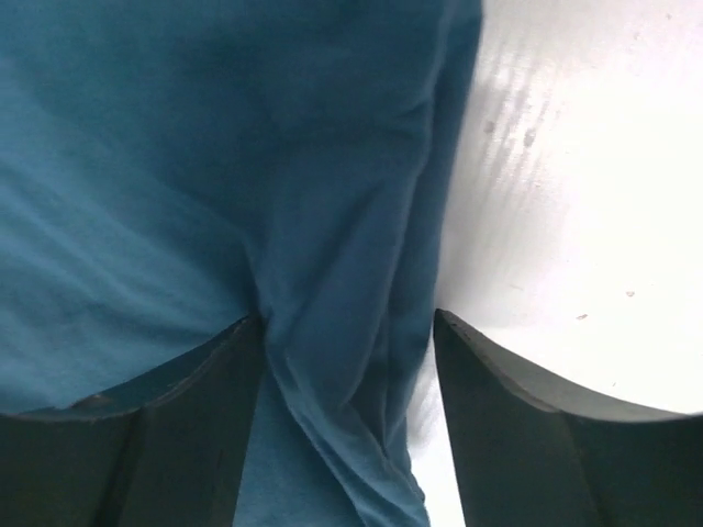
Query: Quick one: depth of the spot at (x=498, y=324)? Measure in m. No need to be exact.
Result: about 0.15 m
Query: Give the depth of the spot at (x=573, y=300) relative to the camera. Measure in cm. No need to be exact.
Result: about 15 cm
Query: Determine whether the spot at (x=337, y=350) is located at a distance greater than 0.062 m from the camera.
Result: yes
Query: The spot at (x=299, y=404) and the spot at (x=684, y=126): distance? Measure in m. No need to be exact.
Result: about 0.15 m
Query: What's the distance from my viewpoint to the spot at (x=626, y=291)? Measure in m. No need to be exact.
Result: about 0.14 m
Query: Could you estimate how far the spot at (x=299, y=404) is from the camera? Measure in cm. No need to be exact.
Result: about 15 cm
